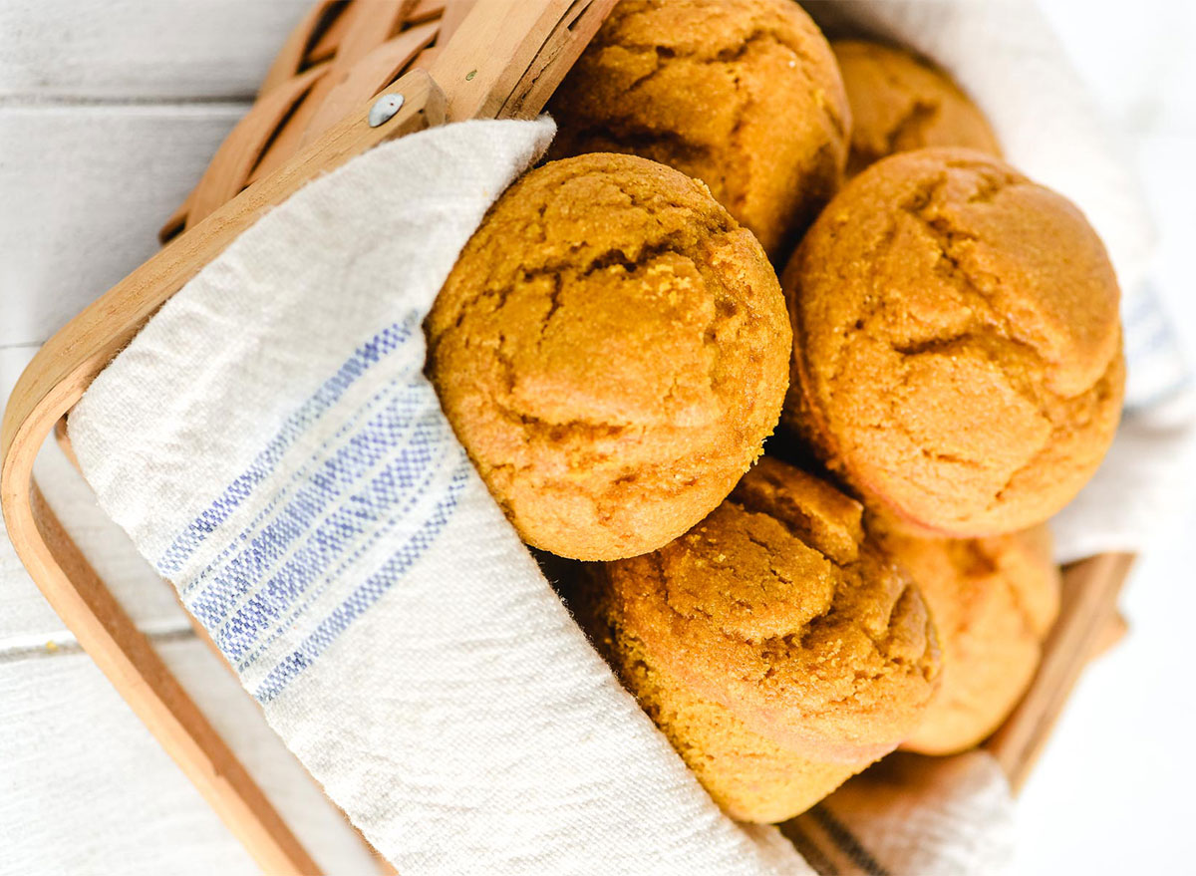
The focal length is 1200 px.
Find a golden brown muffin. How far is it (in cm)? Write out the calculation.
Location: (609, 356)
Opposite edges: (605, 556), (609, 154)
Size in the image = sqrt((609 - 605)**2 + (556 - 154)**2) = 402 px
Physical size ~ 7.3 cm
Distance from the camera = focal length * physical size / size in the image = 1200 * 7.3 / 402 = 21.8 cm
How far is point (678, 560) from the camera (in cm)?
25.1
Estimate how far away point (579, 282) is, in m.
0.215
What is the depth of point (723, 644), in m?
0.244
